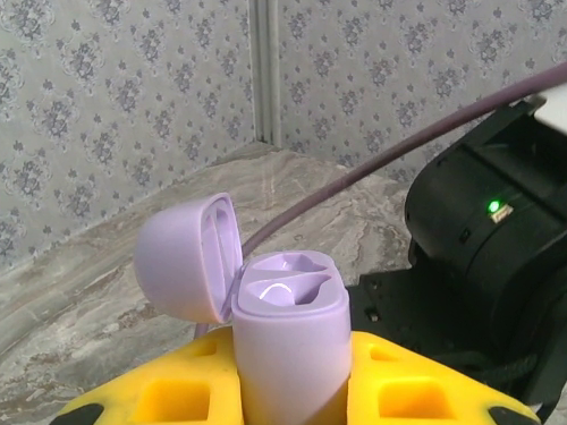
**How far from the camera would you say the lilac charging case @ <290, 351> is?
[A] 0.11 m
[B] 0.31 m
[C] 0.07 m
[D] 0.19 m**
C

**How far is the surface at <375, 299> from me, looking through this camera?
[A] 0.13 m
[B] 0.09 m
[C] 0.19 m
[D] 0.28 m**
C

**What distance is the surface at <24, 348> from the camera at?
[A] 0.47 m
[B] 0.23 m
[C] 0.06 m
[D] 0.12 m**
A

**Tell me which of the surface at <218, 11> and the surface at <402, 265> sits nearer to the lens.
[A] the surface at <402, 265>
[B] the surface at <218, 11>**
A

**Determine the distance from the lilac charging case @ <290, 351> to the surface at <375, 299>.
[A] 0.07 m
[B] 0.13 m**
B

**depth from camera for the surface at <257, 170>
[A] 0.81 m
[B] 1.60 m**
A

